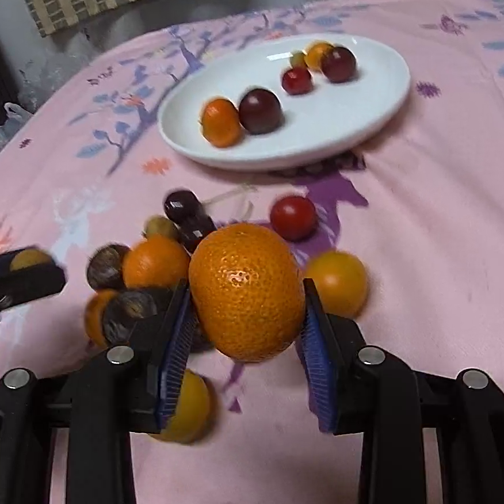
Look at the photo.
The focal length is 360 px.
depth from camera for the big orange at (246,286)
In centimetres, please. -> 9.9 cm
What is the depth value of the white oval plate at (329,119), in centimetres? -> 31.5 cm
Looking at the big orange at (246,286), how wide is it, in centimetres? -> 3.3 cm
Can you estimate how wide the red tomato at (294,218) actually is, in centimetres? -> 3.1 cm
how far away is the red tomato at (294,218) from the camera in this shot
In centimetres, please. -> 22.6 cm
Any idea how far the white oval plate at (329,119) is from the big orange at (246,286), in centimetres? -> 24.9 cm
